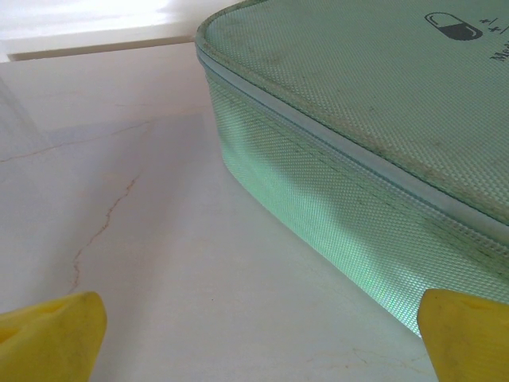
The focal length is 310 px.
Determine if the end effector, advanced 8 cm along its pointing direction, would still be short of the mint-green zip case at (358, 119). no
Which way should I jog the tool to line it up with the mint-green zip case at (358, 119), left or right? right
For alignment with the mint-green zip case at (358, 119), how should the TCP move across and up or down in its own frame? right 3.6 cm, then up 4.6 cm
